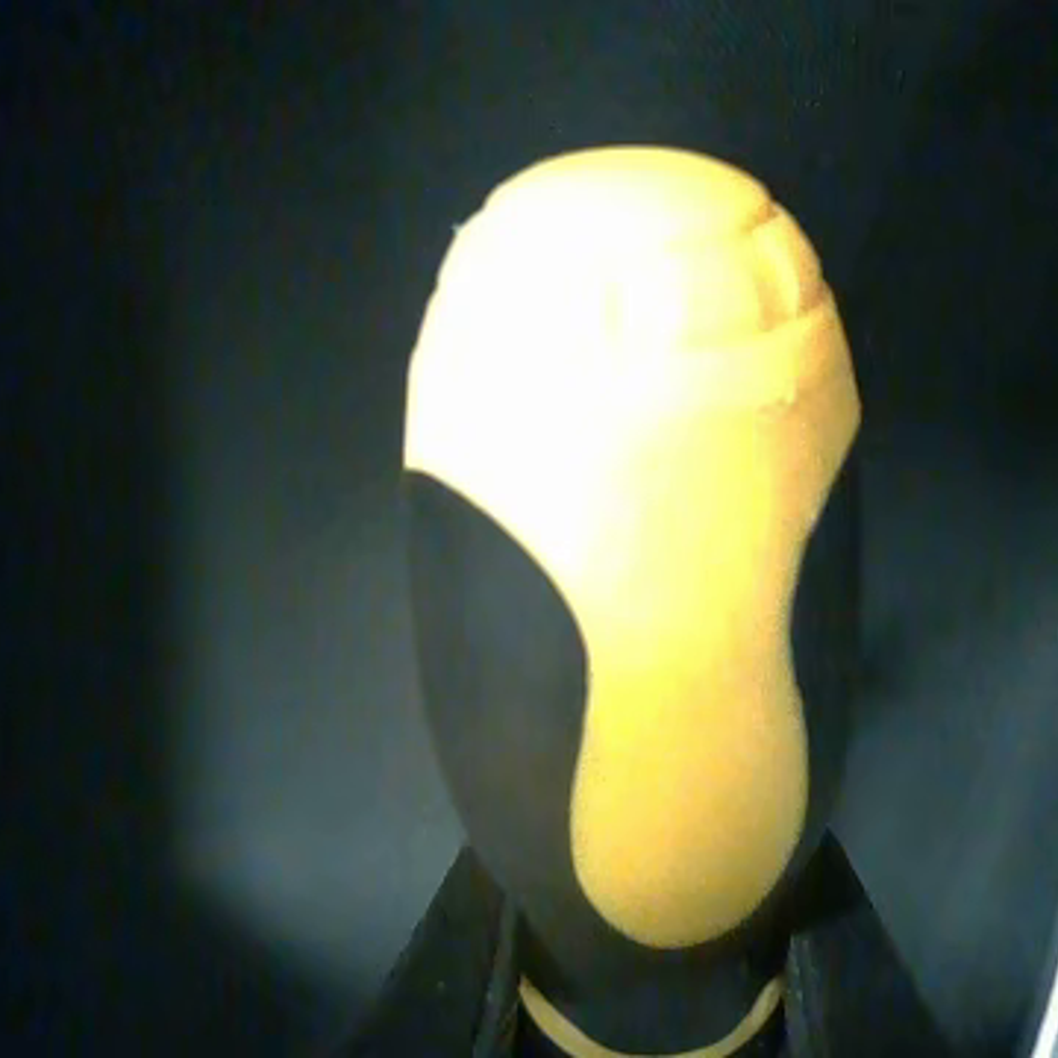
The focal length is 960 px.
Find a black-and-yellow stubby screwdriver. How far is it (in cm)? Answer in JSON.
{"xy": [636, 409], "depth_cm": 5.8}
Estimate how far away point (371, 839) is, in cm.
12.4
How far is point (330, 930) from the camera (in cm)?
12.6
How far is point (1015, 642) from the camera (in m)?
0.12
